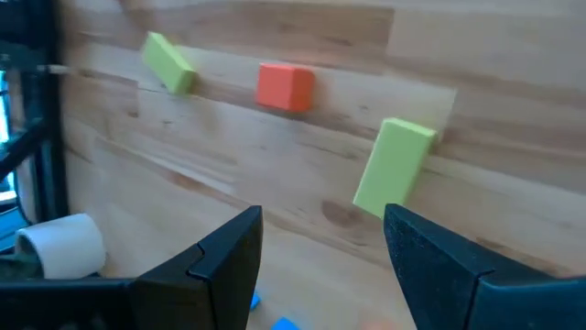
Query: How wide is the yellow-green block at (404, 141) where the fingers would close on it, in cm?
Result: ~3.0 cm
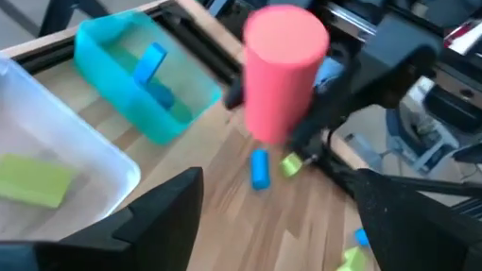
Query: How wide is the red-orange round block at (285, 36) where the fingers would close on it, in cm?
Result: ~3.2 cm
